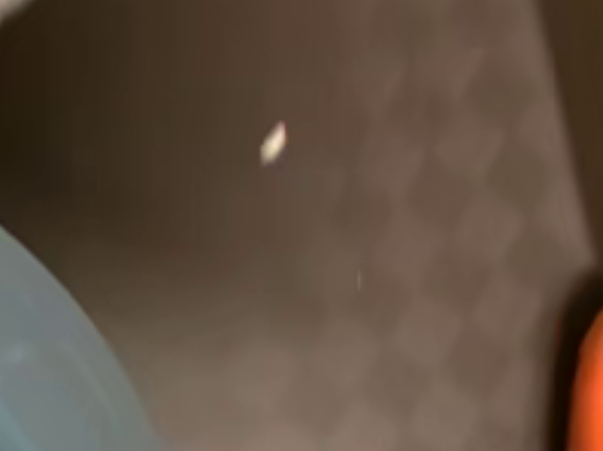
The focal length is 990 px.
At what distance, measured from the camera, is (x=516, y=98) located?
0.677 ft

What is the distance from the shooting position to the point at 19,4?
0.181 metres

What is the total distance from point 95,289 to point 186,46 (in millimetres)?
50

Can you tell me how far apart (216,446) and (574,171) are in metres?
0.091

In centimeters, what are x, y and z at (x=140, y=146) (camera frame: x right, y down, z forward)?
(-3.1, -1.5, 18.5)

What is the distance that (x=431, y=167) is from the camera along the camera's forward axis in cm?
20.1

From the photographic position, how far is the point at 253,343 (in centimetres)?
19.0

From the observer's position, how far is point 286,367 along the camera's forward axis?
0.191 meters

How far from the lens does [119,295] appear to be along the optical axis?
183mm

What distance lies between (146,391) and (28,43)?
2.73 inches

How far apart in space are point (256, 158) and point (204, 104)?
0.014 m

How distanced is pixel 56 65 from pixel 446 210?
0.082 meters

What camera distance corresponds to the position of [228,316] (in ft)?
0.619

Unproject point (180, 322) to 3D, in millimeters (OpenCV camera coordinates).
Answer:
(-24, 18, 186)

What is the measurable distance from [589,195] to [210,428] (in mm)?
91

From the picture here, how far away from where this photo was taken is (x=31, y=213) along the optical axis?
0.589 ft

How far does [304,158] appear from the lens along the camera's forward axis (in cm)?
19.4

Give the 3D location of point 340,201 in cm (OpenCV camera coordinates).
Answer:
(0.7, -0.5, 19.6)
